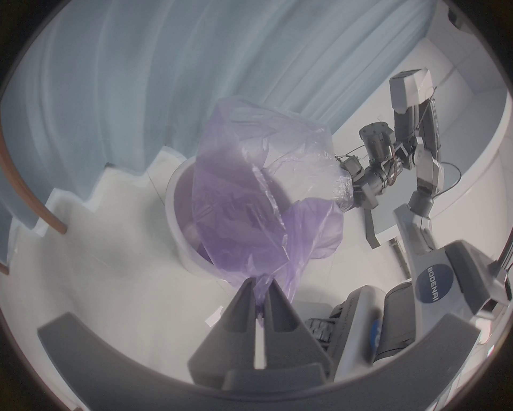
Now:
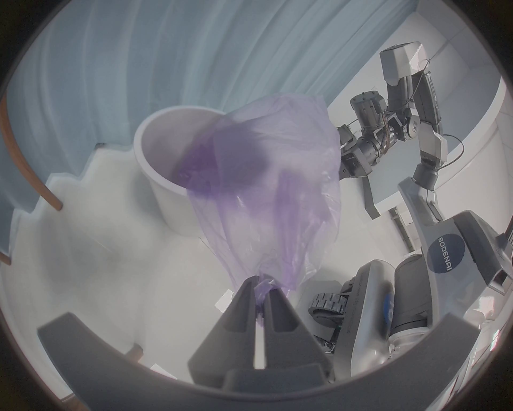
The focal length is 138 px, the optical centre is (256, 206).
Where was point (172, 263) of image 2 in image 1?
[187, 303]
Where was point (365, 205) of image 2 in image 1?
[366, 235]
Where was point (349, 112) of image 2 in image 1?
[354, 140]
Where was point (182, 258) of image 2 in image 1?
[198, 297]
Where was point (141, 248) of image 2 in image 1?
[156, 287]
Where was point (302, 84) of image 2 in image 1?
[314, 115]
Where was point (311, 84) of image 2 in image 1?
[322, 115]
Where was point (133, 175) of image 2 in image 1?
[145, 205]
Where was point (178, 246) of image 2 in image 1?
[193, 285]
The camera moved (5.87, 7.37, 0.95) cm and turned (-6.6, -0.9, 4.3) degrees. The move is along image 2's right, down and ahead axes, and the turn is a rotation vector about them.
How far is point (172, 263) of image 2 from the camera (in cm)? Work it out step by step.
Same point in image 1: (187, 303)
Lens distortion: too large to triangulate
Depth by eye ~ 28.6 cm
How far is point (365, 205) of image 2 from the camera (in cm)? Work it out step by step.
Same point in image 1: (366, 235)
Lens distortion: too large to triangulate
Depth by eye ~ 108.3 cm
